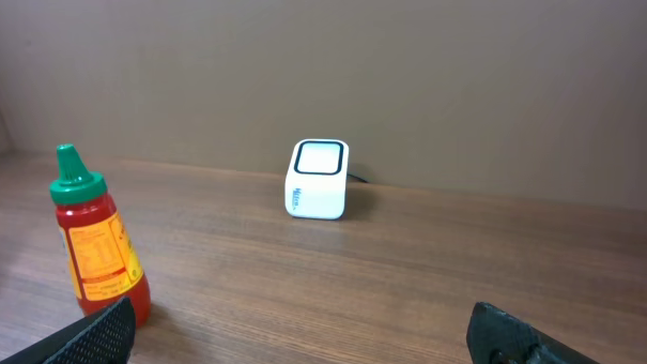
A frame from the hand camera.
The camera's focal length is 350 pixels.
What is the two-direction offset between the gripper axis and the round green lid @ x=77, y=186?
18.1 centimetres left, then 4.0 centimetres down
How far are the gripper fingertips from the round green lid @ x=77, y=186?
approximately 25.8 centimetres
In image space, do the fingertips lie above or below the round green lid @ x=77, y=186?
below
